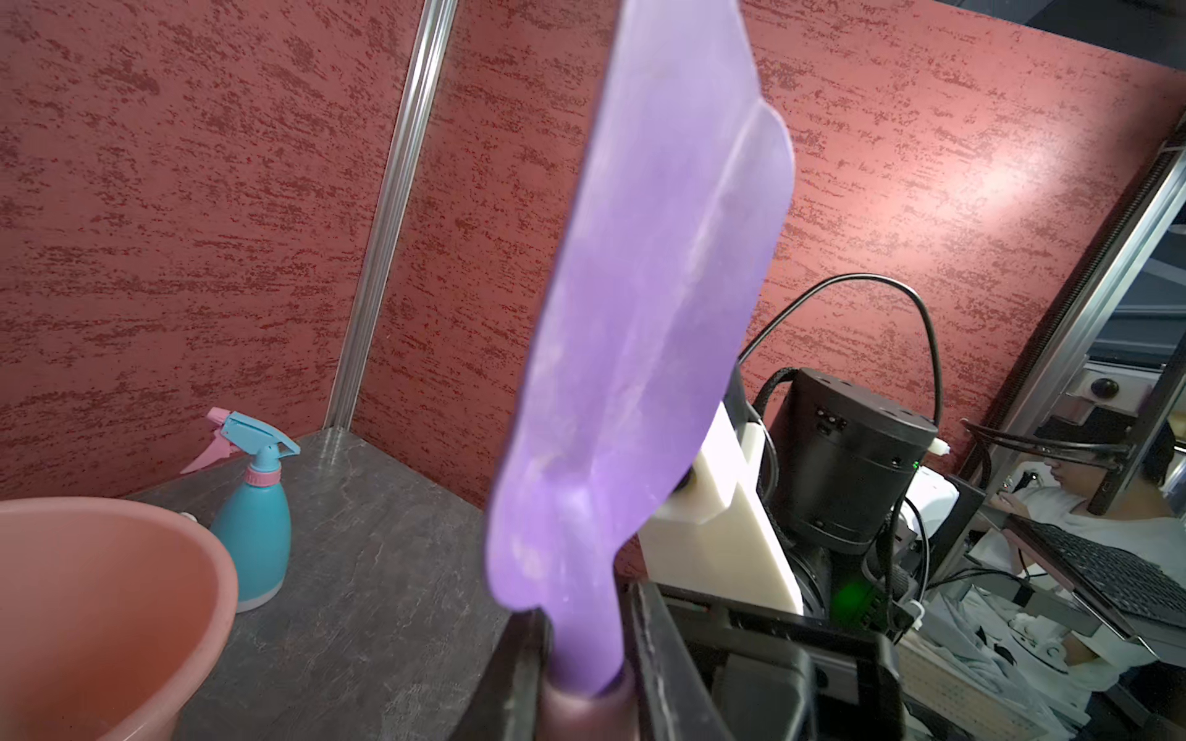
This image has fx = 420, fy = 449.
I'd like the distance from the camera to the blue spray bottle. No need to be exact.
Around 443 millimetres.

